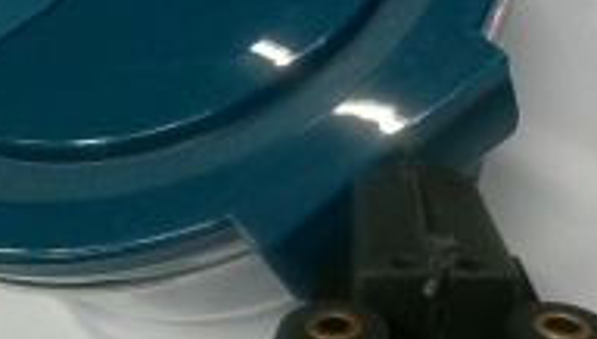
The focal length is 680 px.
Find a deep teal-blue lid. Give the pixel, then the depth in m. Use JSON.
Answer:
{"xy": [150, 17], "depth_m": 0.115}

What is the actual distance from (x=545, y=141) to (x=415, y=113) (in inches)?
3.86

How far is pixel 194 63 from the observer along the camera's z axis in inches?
4.03

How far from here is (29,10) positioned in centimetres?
12.7

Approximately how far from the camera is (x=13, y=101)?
0.109 m

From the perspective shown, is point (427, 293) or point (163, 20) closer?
point (427, 293)

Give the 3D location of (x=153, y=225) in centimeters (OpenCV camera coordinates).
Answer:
(-1.9, 0.7, 8.9)

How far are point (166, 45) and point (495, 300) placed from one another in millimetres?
64

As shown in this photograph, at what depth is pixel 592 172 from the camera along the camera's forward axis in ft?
0.545

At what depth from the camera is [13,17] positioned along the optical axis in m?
0.126

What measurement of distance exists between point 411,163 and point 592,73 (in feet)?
0.384

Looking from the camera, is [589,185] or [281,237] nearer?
[281,237]

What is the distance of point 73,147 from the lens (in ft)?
0.326

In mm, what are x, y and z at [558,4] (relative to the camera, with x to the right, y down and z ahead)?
(78, -49, 199)

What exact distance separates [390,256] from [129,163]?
0.043 metres

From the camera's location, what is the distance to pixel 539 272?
0.155 metres

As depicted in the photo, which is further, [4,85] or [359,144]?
[4,85]

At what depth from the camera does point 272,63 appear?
9.9cm
